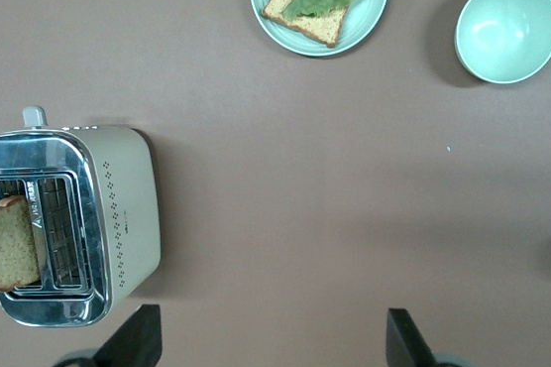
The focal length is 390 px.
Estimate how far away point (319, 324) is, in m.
0.655
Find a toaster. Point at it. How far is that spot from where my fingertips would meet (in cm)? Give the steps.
Where the fingertips would meet: at (274, 329), depth ~ 16.4 cm
Toaster: at (84, 179), depth ~ 44.7 cm
Ahead = object depth - fingertip depth = 44.7 - 16.4 = 28.3 cm
Right of the fingertips ~ -24.0 cm
Down from the fingertips ~ -6.8 cm
Total distance = sqrt(ahead**2 + right**2 + down**2) = sqrt(28.3**2 + (-24.0)**2 + (-6.8)**2) = 37.7 cm
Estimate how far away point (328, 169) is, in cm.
60.8
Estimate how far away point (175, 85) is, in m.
0.599
